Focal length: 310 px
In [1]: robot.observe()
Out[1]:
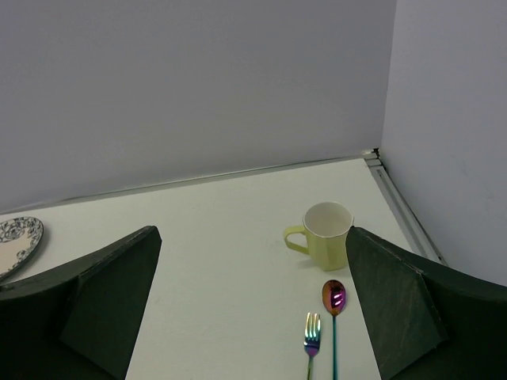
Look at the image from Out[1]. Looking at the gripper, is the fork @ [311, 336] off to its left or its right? Right.
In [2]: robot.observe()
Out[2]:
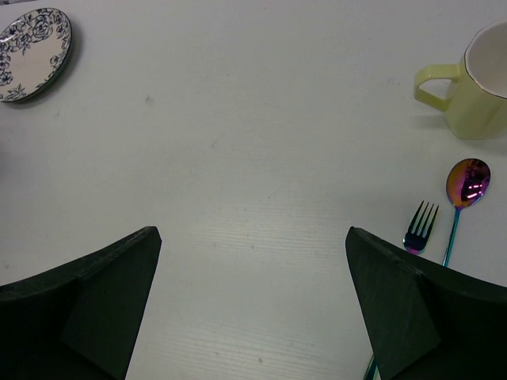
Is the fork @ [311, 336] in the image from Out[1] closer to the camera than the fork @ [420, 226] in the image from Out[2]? No.
